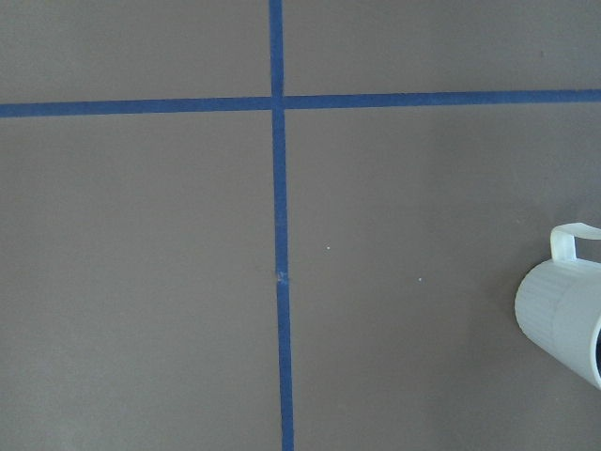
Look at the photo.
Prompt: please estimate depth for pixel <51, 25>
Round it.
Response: Roughly 32 cm.

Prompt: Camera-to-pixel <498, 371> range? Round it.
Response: Roughly 36 cm.

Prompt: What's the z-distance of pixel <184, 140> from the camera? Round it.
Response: Roughly 33 cm.

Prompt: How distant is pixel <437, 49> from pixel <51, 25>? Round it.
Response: Roughly 29 cm.

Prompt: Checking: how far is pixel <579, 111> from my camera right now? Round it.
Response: Roughly 34 cm.

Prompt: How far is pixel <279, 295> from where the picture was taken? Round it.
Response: Roughly 35 cm.

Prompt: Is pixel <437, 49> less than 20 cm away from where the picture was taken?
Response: No.

